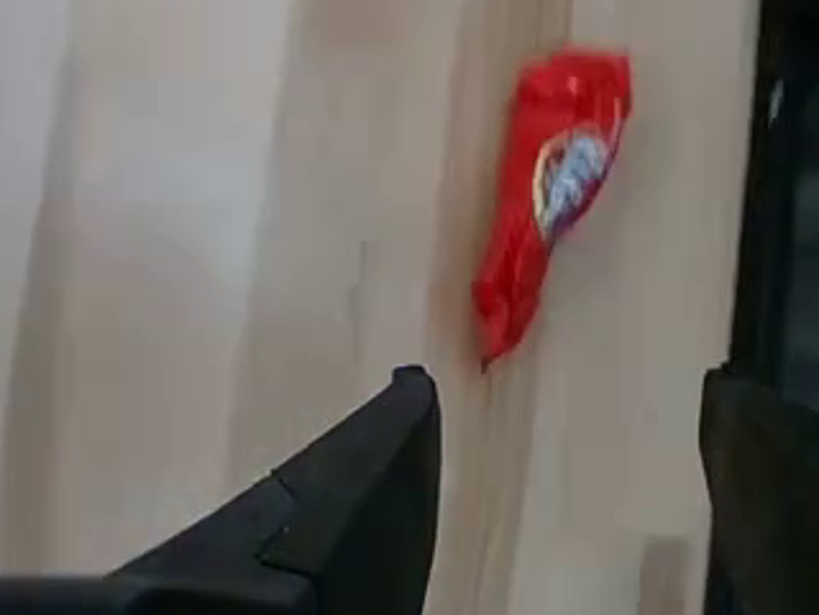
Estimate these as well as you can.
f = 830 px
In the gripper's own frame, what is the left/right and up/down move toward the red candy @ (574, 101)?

right by 0.9 cm; up by 2.0 cm

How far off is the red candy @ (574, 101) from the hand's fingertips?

12.1 cm

